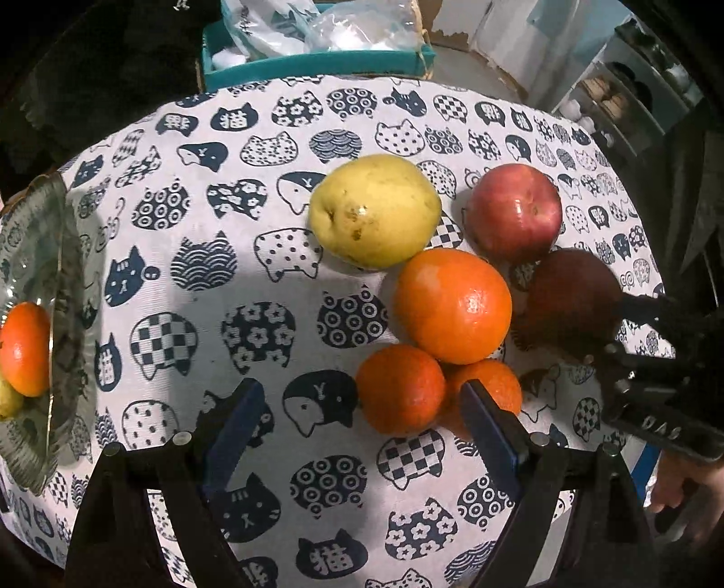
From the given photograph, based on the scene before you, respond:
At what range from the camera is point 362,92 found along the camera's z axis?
0.186 meters

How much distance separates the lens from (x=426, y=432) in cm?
14.5

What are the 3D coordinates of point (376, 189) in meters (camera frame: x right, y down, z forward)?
(0.007, -0.050, 0.113)

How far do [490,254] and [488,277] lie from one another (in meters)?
0.065

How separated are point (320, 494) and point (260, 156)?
0.712ft

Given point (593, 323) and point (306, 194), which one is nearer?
point (593, 323)

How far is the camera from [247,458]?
11.5 cm

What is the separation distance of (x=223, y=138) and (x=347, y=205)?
13.7 cm

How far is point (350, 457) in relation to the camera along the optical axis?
0.433ft

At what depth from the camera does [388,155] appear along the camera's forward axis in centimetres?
12.8

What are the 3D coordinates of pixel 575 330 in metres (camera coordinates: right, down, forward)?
(0.112, 0.013, 0.112)

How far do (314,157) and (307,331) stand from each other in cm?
12.4

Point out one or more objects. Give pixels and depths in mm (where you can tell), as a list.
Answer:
- glass plate (68,344)
- box (317,64)
- tablecloth (272,281): 147 mm

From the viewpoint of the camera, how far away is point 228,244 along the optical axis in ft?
0.471

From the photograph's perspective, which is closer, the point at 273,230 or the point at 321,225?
the point at 321,225

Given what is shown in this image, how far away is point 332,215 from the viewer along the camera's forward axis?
12.0 centimetres

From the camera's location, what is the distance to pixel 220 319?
133mm

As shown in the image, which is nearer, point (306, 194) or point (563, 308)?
point (563, 308)
